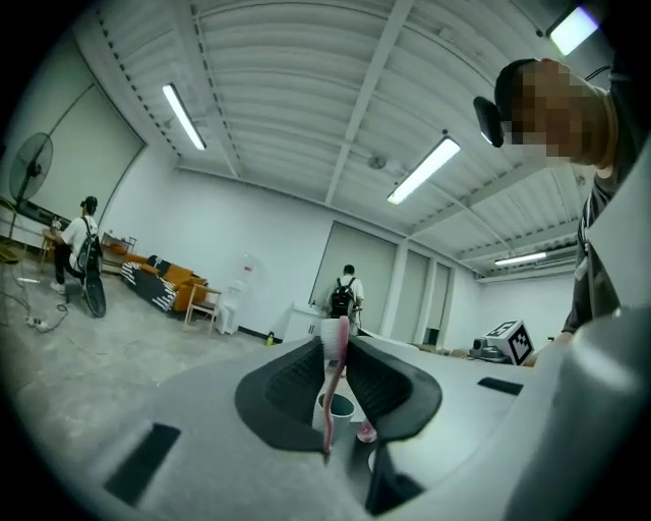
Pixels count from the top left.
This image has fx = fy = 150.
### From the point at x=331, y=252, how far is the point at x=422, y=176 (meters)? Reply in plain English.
It's about 2.06 m.

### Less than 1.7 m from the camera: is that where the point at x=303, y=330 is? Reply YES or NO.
NO

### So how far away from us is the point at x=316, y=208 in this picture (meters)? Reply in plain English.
The depth is 3.07 m.

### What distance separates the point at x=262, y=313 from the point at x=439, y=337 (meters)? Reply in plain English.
4.24 m

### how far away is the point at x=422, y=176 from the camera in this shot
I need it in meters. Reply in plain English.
I'd say 1.46 m.

